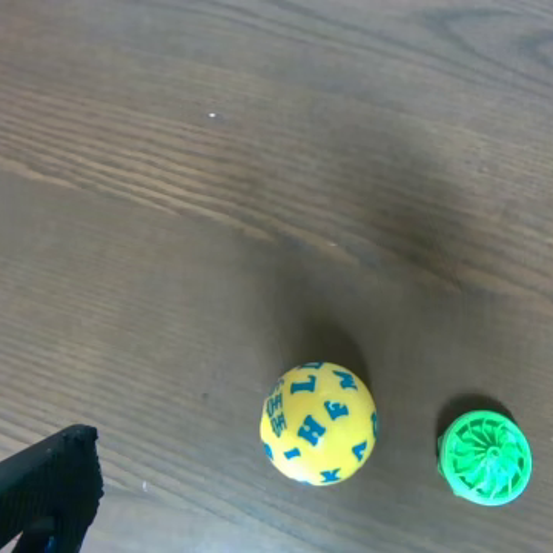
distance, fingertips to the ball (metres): 0.161
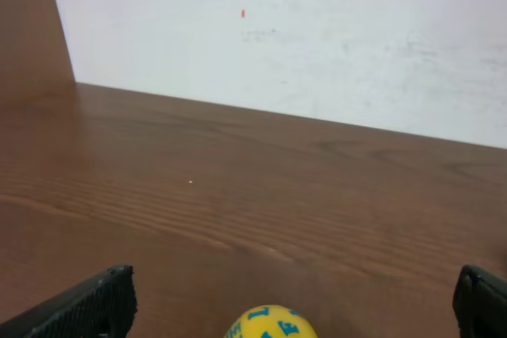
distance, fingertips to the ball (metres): 0.117
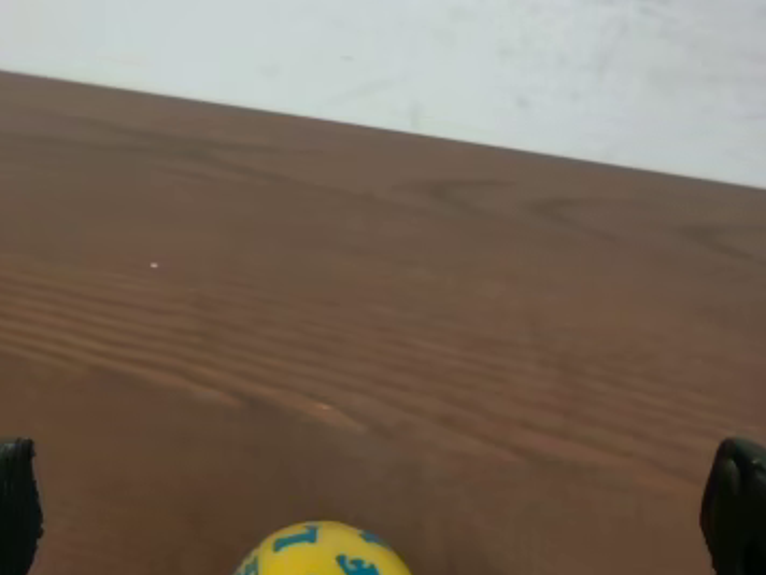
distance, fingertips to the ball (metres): 0.116
